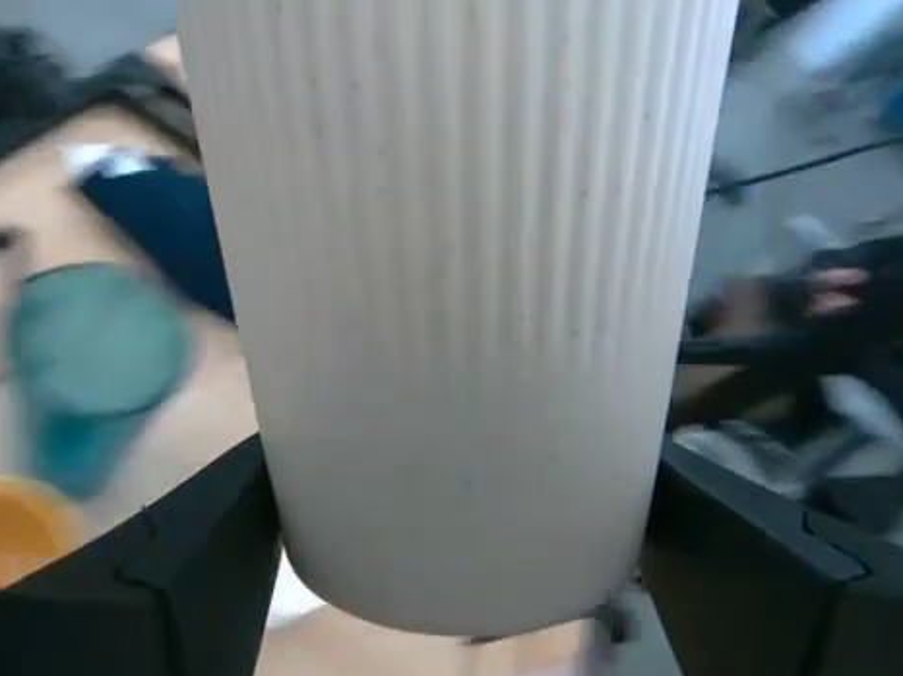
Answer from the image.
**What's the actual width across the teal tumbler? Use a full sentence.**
From the image, the width of the teal tumbler is estimated at 8 centimetres.

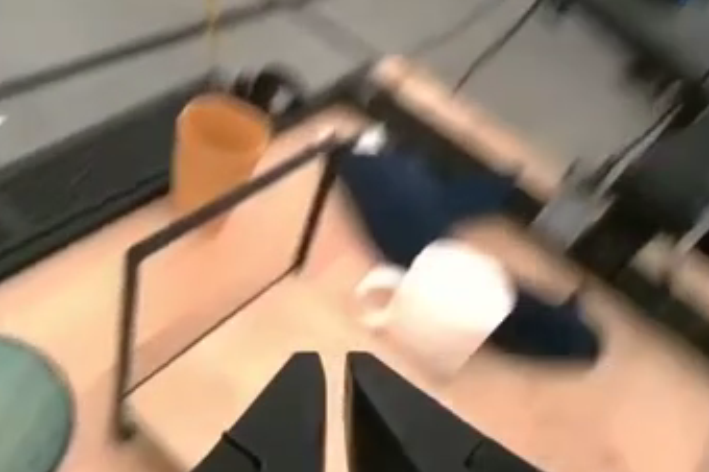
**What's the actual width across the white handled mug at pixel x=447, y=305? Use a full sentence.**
From the image, the width of the white handled mug at pixel x=447, y=305 is estimated at 11 centimetres.

